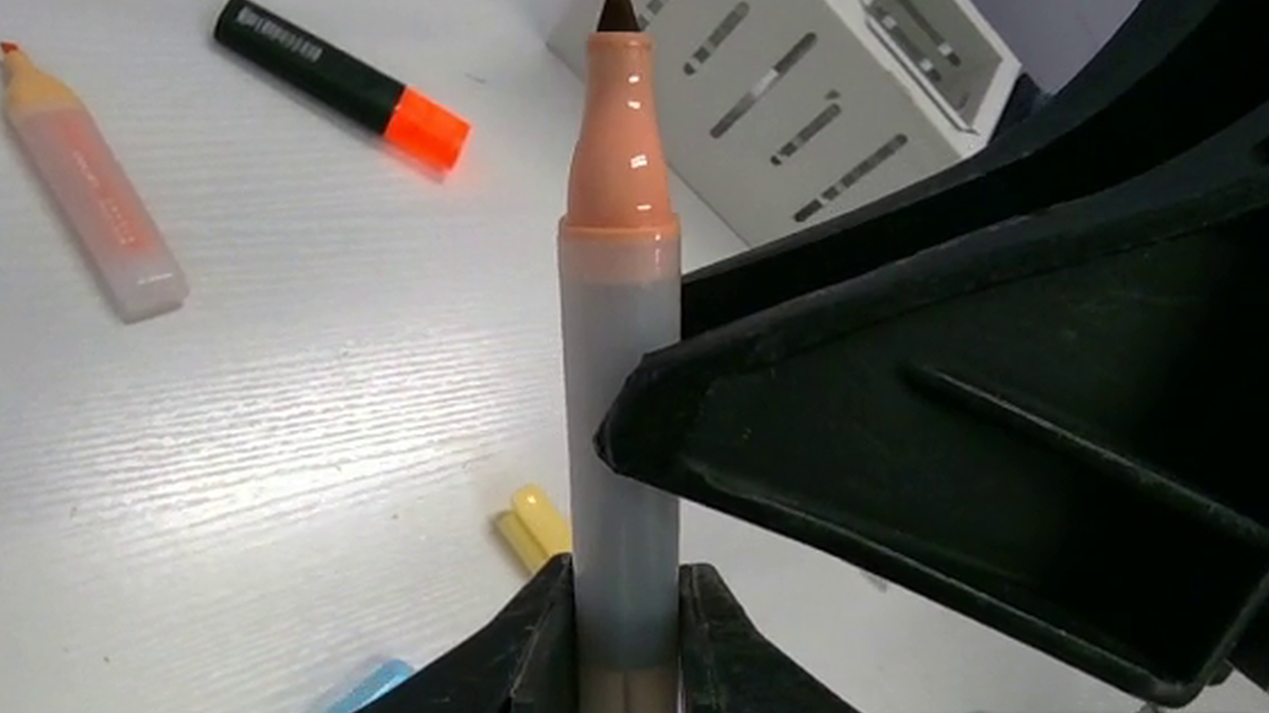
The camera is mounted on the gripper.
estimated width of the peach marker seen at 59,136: 23 mm.
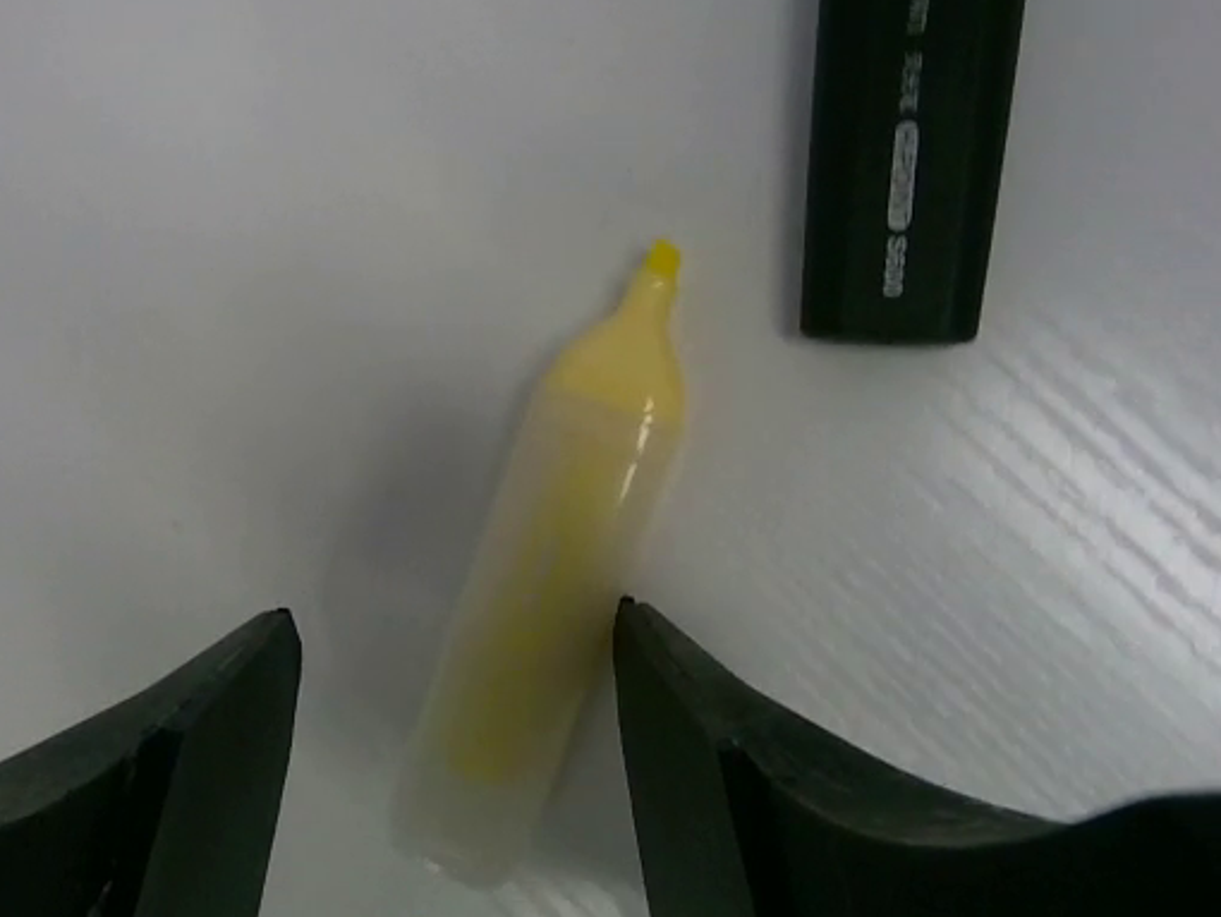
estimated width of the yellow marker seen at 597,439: 22 mm.
